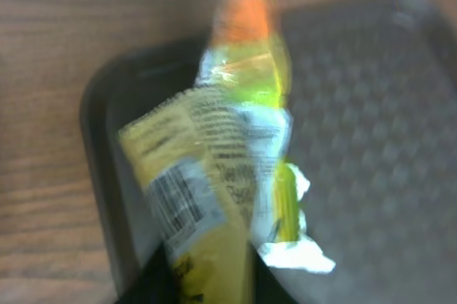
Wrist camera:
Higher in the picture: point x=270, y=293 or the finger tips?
The finger tips.
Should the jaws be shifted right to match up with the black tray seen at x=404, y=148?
Yes.
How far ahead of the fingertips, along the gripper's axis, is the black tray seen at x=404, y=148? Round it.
14 cm.
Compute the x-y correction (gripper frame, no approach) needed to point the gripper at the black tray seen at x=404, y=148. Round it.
15 cm right; 5 cm down.
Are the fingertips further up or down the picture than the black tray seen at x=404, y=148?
Down.
